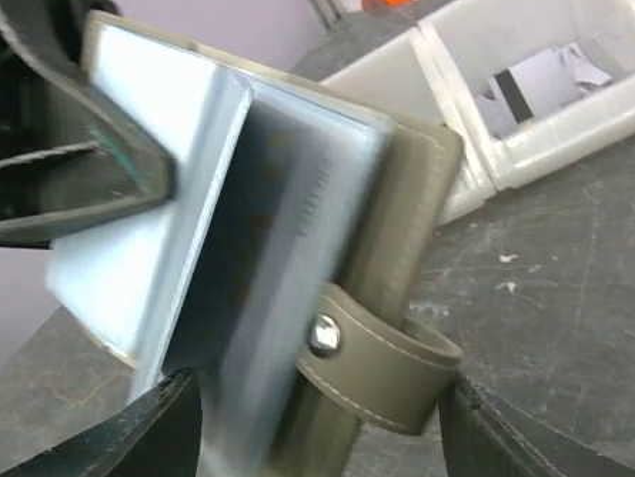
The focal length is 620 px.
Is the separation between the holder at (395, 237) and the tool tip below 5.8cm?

yes

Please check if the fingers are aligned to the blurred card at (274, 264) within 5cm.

yes

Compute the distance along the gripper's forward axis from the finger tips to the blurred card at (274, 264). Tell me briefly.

I'd say 1.6cm.

